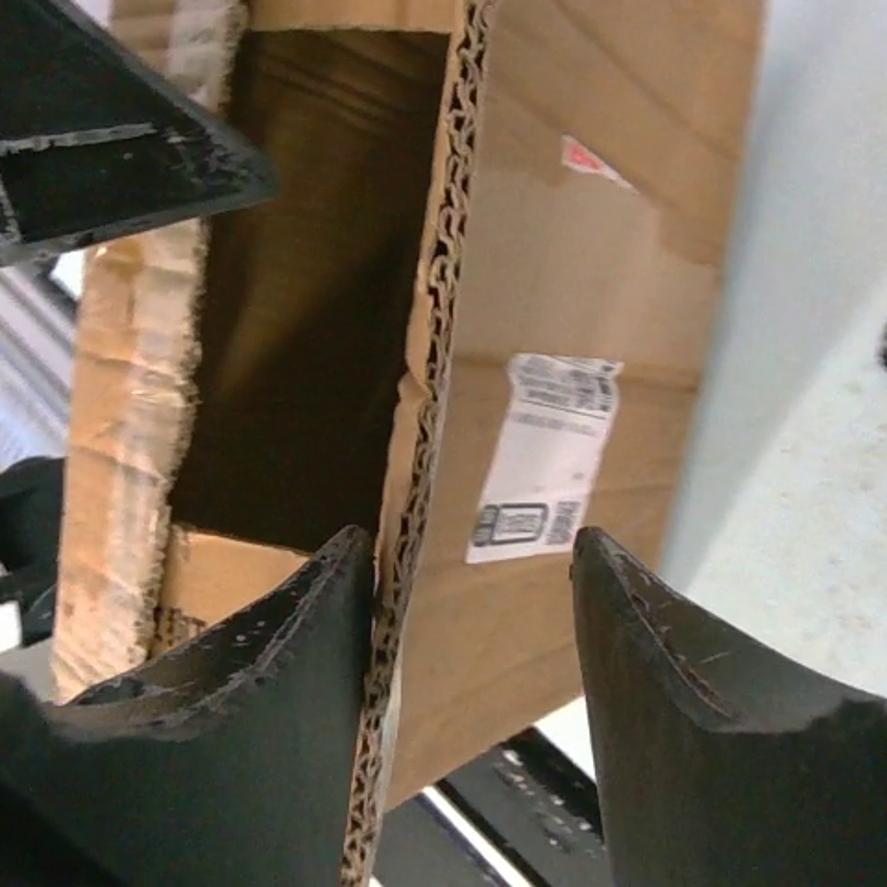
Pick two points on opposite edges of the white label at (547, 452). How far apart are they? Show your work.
Real span ≈ 5.8 cm
Endpoints: (524, 557), (569, 359)
Apparent span = √((569 − 524)² + (557 − 359)²) = 203 px
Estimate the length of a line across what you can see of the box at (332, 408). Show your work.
Real span ≈ 21.8 cm
Endpoints: (74, 380), (682, 447)
Apparent span = √((682 − 74)² + (447 − 380)²) = 612 px
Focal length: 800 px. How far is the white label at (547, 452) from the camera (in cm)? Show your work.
Distance = focal length × real span ÷ apparent span = 800 × 5.8 ÷ 203 = 22.9 cm
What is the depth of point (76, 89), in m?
0.186
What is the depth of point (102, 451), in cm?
24.7
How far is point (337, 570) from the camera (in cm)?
11.8
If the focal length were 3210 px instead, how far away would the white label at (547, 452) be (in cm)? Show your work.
Distance = focal length × real span ÷ apparent span = 3210 × 5.8 ÷ 203 = 91.7 cm
